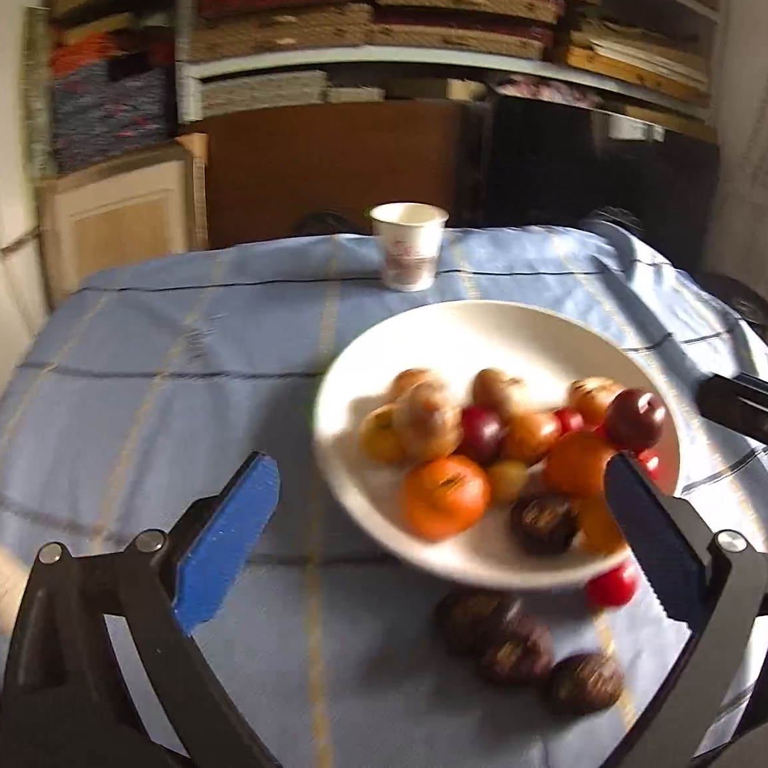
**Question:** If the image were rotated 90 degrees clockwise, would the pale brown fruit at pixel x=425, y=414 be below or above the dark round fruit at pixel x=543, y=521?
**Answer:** Above.

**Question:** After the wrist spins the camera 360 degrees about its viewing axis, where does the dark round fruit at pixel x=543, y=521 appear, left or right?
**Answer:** Right.

